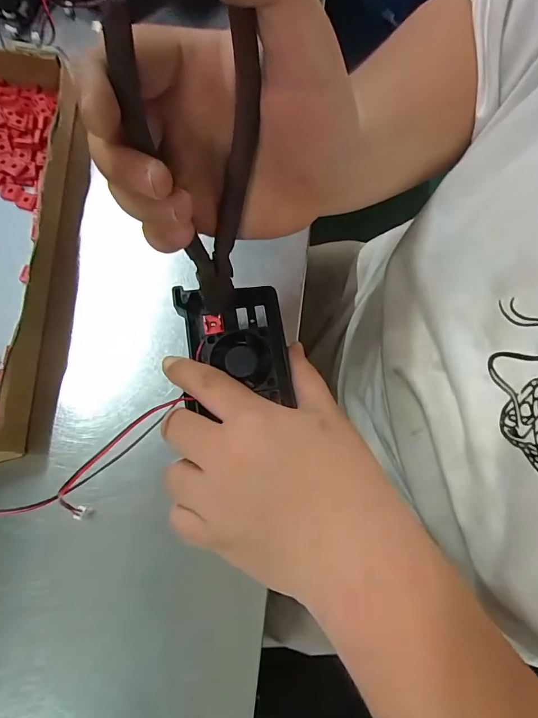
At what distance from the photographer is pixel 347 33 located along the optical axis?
926 mm

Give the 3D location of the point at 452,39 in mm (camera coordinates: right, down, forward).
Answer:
(121, -211, 251)

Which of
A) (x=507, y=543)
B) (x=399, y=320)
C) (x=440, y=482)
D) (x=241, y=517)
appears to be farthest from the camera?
(x=399, y=320)

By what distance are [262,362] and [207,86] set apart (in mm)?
140

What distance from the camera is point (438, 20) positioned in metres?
0.261

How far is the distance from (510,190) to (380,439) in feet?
0.624

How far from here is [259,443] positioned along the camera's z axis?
18.8 centimetres

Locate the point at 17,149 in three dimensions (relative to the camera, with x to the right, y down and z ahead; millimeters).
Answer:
(-197, -163, 302)

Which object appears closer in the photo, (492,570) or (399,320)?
(492,570)

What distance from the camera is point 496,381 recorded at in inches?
8.85

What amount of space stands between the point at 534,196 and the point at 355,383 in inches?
7.53

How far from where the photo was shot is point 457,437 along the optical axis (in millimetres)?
247

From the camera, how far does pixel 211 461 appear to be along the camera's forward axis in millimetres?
194

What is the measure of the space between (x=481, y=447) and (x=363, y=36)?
44.00 inches

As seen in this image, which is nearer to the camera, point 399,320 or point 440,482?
point 440,482

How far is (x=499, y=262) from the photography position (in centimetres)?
21.1

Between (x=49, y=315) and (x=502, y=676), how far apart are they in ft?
1.092

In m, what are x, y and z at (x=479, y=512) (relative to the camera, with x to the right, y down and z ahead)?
(0.122, 0.089, 0.224)

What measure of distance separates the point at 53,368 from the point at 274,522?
0.668 feet

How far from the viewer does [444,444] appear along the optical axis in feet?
0.832

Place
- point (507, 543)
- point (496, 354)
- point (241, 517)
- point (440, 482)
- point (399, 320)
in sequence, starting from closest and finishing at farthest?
point (241, 517), point (507, 543), point (496, 354), point (440, 482), point (399, 320)

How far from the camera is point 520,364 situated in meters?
0.213

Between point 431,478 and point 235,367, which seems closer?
point 235,367
